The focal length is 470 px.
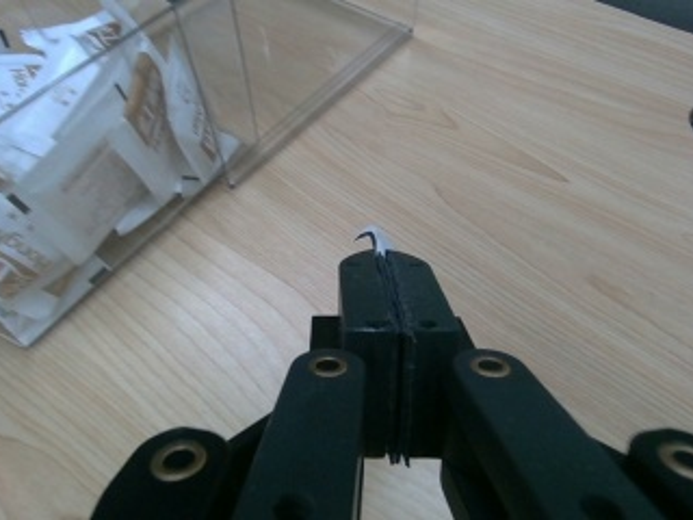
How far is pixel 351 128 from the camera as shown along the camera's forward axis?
29.0 centimetres

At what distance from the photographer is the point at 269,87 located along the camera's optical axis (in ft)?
1.019

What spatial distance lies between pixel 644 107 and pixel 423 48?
14.8cm

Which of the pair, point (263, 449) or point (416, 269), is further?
point (416, 269)

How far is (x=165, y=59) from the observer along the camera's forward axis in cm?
22.8

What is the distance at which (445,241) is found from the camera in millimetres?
245

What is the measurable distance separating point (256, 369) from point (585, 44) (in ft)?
1.040

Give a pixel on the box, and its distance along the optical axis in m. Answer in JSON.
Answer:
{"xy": [315, 66], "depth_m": 0.321}

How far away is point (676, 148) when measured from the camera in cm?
28.0

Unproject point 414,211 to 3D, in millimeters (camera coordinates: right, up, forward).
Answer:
(37, 26, 256)

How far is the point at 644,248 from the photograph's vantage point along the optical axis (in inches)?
9.55

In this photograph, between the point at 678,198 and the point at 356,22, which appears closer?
the point at 678,198

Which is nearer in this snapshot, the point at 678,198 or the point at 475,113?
the point at 678,198

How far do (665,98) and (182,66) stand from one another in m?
0.296

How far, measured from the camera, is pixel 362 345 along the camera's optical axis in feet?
0.268

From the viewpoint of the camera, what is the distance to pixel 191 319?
0.730 ft

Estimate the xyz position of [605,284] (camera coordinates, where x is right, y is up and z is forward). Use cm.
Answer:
(12.7, -1.2, 23.2)

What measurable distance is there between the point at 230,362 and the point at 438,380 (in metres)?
0.149
